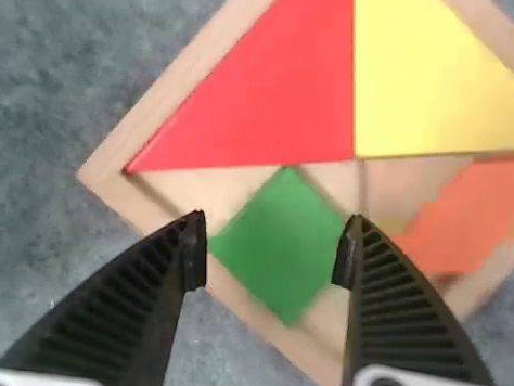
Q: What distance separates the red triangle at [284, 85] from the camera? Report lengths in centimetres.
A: 14 centimetres
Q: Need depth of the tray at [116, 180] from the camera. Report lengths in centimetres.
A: 15 centimetres
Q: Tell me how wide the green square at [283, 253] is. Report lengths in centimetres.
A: 4 centimetres
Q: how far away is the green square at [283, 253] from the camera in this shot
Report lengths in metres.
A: 0.15 metres
